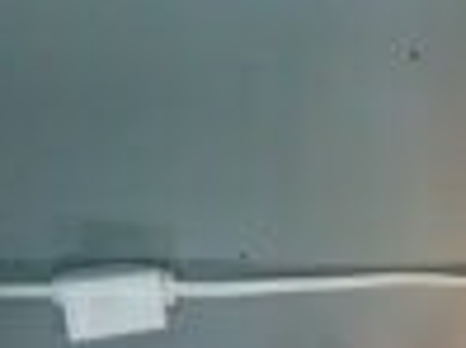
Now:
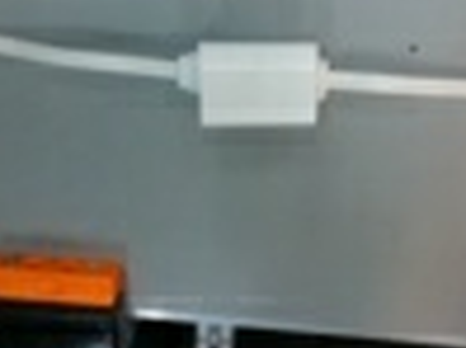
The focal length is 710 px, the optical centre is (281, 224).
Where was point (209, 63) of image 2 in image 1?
[70, 294]
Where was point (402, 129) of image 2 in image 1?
[245, 313]
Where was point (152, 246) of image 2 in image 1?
out of view
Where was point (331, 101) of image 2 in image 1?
[184, 297]
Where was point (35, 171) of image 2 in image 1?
out of view
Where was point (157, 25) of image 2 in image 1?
[33, 253]
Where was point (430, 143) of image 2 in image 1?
[269, 322]
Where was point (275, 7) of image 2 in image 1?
[127, 233]
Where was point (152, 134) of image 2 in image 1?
[41, 332]
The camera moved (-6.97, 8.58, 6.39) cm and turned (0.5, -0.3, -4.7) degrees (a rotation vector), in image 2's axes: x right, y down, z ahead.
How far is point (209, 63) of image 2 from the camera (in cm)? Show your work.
In image 1: (70, 294)
Lens distortion: small
Without the rotation = (70, 294) rotated by (-0.5, 0.3, 4.7) degrees = (69, 283)
Parallax in y = 283 − 63 = 220 px
Pixels from centre = 283 − 224 = 59 px
Depth = (focal length × move down − pixels from centre × move ahead) / parallax = (710 × 8.58 − 59 × 6.39) / 220 = (6091.8 − 377.01) / 220 = 5714.79 / 220 = 26.0 cm
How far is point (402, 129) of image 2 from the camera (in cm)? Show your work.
In image 1: (245, 313)
Lens distortion: small
Without the rotation = (245, 313) rotated by (-0.5, 0.3, 4.7) degrees = (241, 316)
Parallax in y = 316 − 129 = 187 px
Pixels from centre = 316 − 224 = 92 px
Depth = (focal length × move down − pixels from centre × move ahead) / parallax = (710 × 8.58 − 92 × 6.39) / 187 = (6091.8 − 587.88) / 187 = 5503.92 / 187 = 29.4 cm
